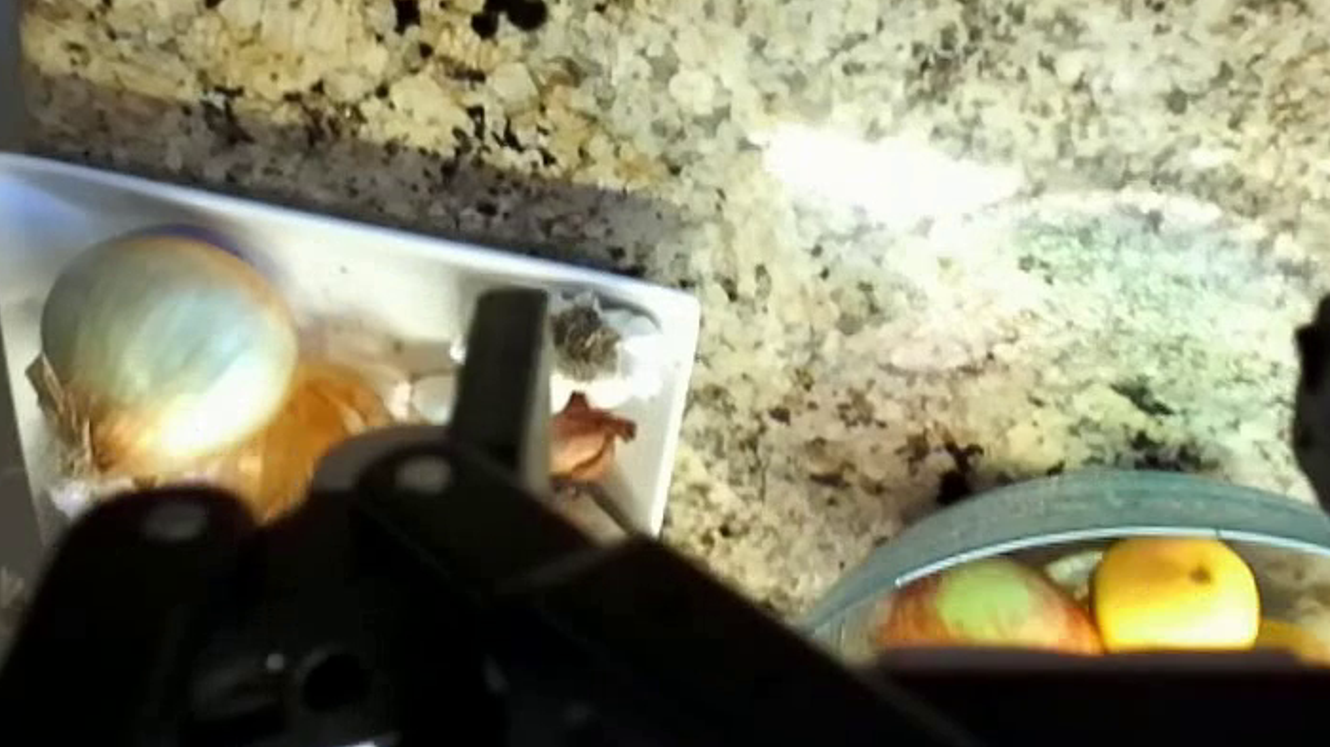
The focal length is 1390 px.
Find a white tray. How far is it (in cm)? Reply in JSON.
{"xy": [388, 278], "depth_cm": 52.3}
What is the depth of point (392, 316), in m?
0.54
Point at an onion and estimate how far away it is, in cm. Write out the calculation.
Location: (170, 344)
Opposite edges: (55, 421), (265, 281)
Apparent size = √((265 - 55)² + (421 - 281)²) = 252 px
Real size ≈ 8.6 cm
Depth = focal length × real size / apparent size = 1390 × 8.6 / 252 = 47.4 cm
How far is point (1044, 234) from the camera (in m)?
0.49
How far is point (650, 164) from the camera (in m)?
0.50
